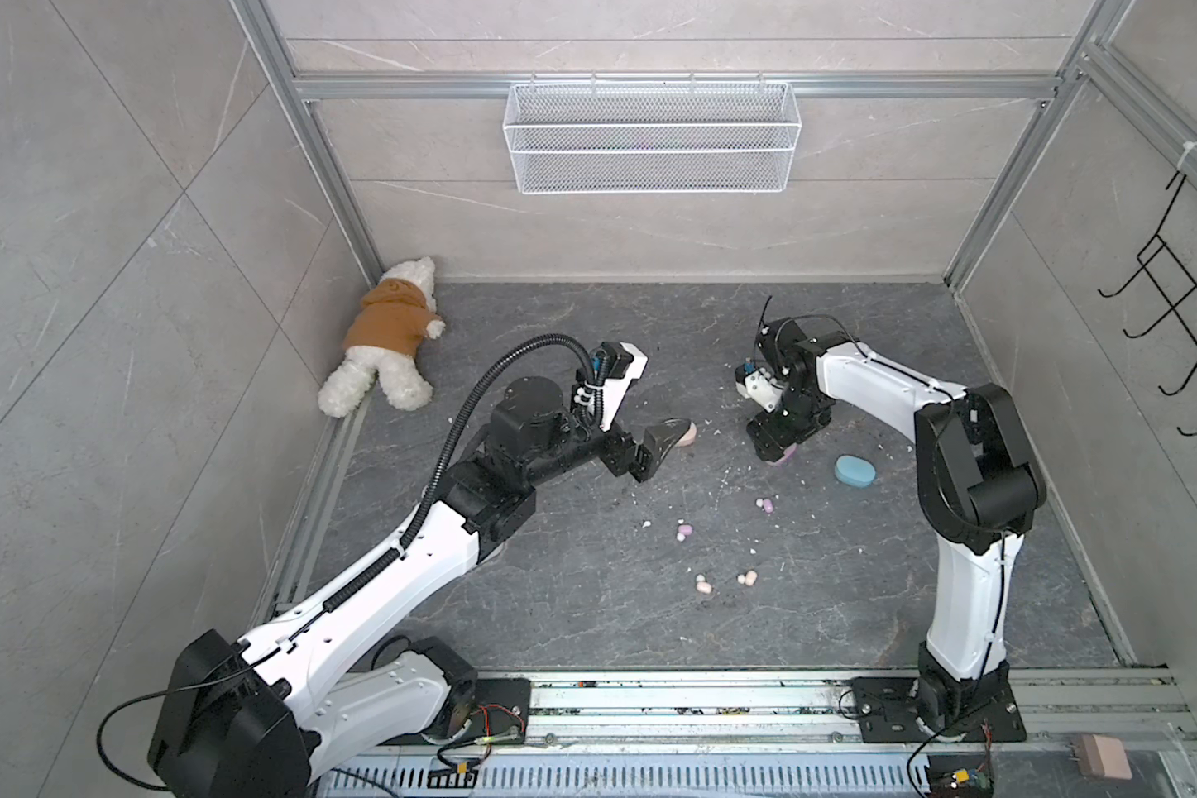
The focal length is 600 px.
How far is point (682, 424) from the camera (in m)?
0.691
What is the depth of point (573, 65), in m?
0.926
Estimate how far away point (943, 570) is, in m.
0.616
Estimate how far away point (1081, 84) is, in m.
0.925
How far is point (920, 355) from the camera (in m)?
1.124
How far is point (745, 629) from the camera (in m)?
0.816
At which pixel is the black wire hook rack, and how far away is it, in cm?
(1157, 258), 78.5 cm
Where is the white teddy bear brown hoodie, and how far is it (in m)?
(392, 320), 1.070 m
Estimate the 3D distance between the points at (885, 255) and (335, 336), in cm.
106.1
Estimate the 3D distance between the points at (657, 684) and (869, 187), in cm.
88.2
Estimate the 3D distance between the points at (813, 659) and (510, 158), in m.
0.820
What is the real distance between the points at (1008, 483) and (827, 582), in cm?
38.8
